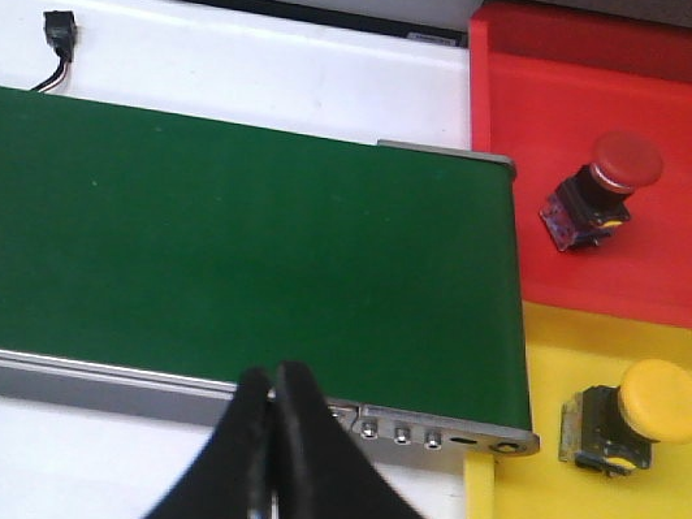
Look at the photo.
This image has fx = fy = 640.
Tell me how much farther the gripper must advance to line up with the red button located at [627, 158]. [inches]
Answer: About 10.0 inches, forward only.
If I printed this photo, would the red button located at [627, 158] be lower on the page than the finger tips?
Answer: No.
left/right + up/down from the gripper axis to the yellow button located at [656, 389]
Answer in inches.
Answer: Go 6.6 inches right and 3.6 inches down.
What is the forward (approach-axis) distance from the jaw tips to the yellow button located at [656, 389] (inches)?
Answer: About 5.9 inches along the axis.
